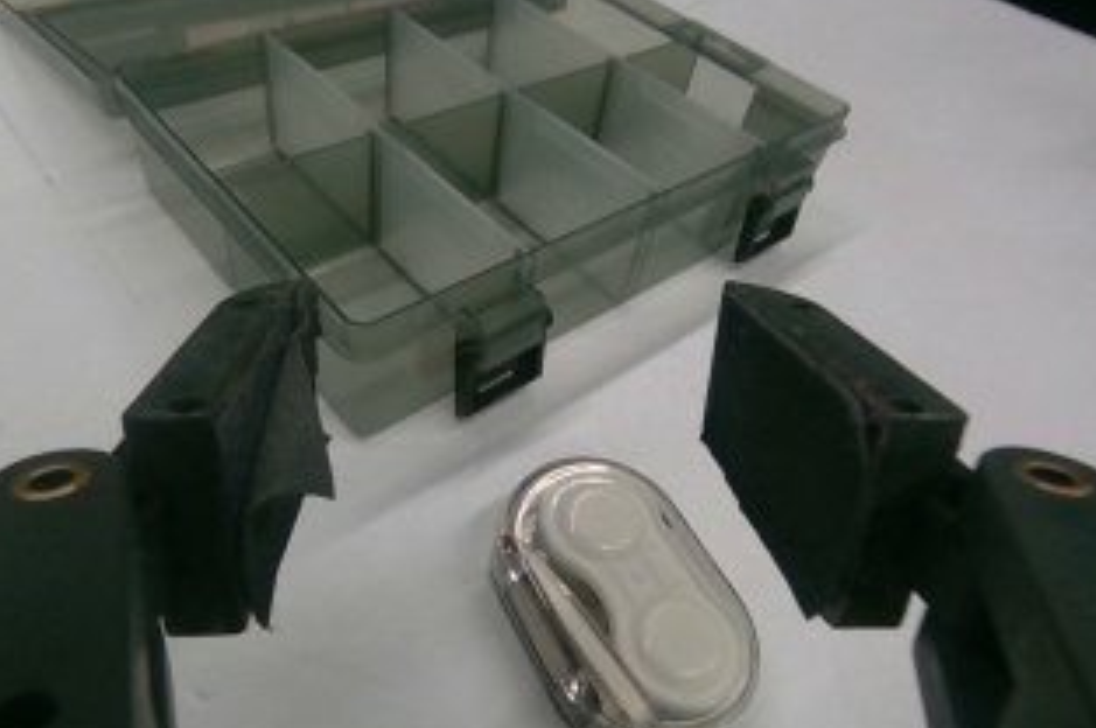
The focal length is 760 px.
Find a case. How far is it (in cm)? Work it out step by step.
Location: (628, 614)
Endpoints: (536, 665), (705, 552)
Span in pixels = √((705 − 536)² + (665 − 552)²) = 203 px
Actual span ≈ 4.4 cm
Distance = focal length × actual span / span in pixels = 760 × 4.4 / 203 = 16.5 cm
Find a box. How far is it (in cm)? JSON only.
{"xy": [470, 148], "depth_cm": 23.8}
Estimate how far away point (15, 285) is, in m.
0.213
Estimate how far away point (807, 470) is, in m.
0.080
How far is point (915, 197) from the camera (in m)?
0.301
